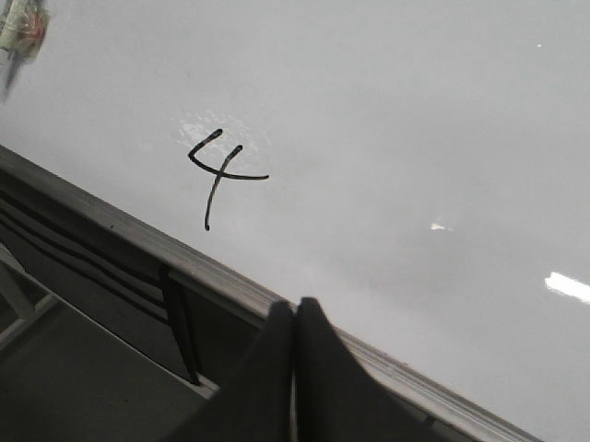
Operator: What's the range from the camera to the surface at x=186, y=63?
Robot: 33.7 cm.
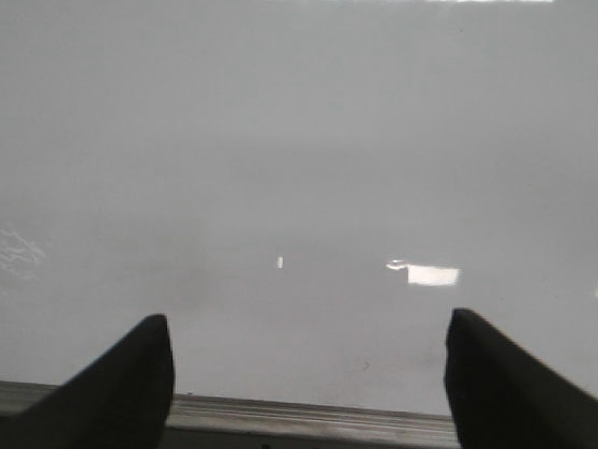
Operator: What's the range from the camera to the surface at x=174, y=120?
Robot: 31.2 cm.
